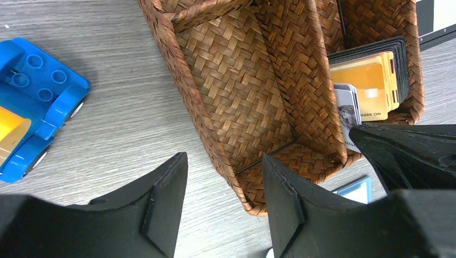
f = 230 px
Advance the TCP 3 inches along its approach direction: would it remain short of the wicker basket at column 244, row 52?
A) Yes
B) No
A)

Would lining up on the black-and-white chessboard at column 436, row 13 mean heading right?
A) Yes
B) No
A)

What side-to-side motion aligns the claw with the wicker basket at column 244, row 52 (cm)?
right: 1.9 centimetres

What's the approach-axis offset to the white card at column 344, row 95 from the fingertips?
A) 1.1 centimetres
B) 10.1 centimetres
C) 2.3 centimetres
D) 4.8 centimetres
D)

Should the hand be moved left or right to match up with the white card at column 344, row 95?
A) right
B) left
A)

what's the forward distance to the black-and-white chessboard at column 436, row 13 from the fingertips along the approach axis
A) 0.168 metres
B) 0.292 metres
A)

